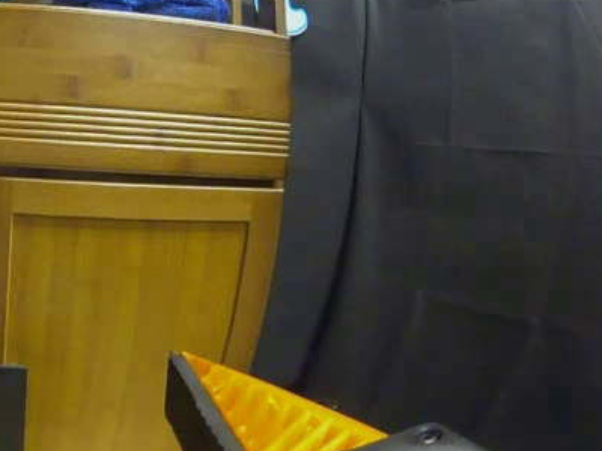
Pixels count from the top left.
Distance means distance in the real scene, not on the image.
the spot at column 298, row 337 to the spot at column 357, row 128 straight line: 0.68m
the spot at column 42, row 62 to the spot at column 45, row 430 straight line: 0.39m
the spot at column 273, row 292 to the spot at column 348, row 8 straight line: 0.90m
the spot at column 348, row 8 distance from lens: 1.28m
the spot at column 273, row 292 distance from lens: 1.30m
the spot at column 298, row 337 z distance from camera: 1.42m
